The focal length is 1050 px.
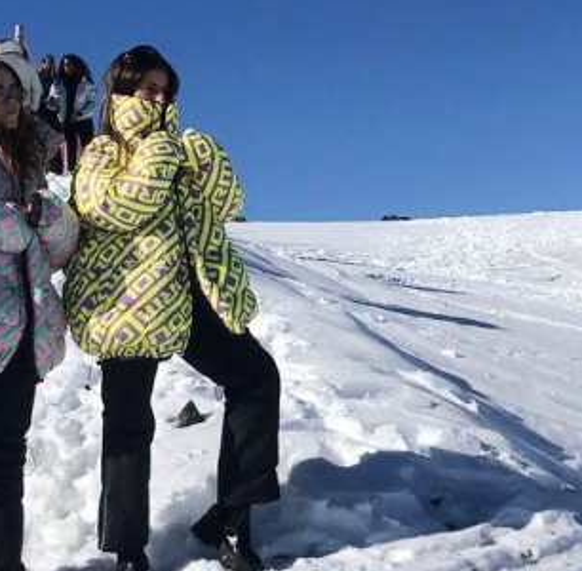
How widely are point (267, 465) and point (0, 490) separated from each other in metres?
1.09

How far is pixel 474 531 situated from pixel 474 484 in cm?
63

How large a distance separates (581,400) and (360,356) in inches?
117

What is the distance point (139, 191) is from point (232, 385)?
0.93 meters

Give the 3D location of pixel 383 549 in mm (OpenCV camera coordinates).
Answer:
(415, 1184, 4672)

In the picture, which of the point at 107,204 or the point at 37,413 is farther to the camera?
the point at 37,413

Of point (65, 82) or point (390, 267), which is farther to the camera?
point (390, 267)

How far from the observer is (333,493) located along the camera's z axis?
5.14 m

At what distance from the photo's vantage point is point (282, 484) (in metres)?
5.22

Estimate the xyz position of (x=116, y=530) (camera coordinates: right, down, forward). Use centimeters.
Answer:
(-71, 100, 433)

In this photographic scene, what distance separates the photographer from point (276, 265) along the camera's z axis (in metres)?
16.8

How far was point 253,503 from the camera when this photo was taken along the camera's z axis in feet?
14.9

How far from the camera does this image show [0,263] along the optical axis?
414cm

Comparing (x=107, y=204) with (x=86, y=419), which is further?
(x=86, y=419)

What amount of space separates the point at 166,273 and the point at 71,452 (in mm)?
1607

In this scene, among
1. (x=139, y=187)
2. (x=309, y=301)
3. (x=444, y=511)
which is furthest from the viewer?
(x=309, y=301)

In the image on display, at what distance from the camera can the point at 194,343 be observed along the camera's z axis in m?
4.49

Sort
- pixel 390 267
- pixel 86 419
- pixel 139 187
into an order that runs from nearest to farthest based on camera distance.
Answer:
pixel 139 187
pixel 86 419
pixel 390 267

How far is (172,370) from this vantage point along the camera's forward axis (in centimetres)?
690

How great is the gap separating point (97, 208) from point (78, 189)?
161 millimetres

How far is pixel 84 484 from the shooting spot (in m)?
5.24

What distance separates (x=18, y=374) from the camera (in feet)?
14.0

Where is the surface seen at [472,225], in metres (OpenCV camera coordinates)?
(6.58, -2.15, 37.74)
